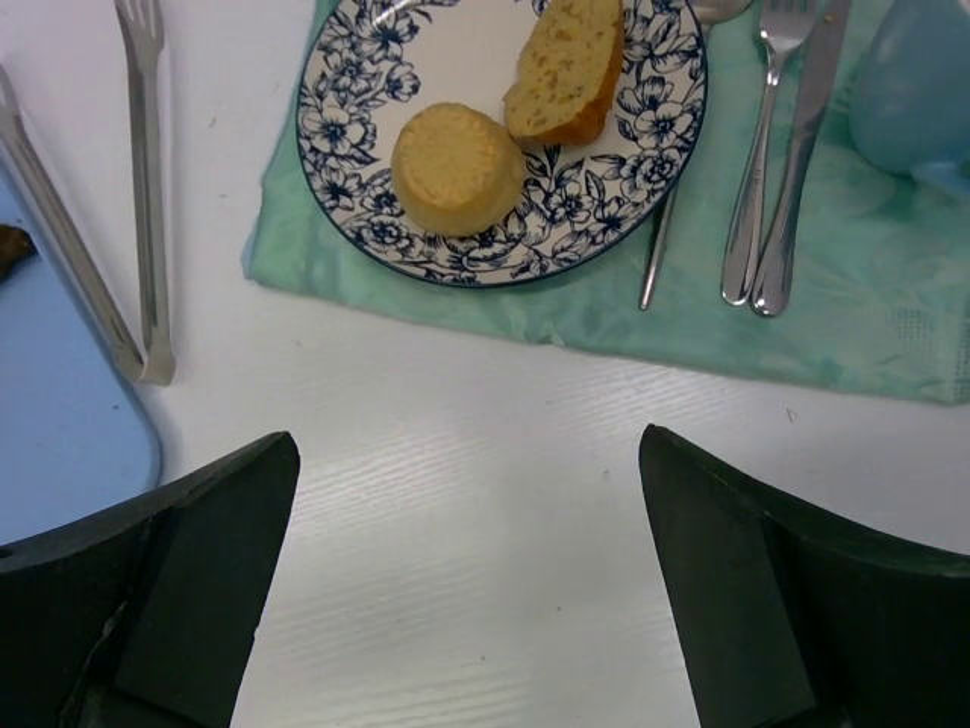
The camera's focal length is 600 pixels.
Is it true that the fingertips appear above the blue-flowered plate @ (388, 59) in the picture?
No.

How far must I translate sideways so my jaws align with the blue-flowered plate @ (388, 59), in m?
Left 0.050 m.

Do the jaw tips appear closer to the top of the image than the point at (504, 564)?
Yes.

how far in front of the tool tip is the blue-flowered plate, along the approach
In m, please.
About 0.269 m.

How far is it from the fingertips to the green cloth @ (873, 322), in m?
About 0.230 m.

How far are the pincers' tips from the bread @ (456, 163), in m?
About 0.173 m.

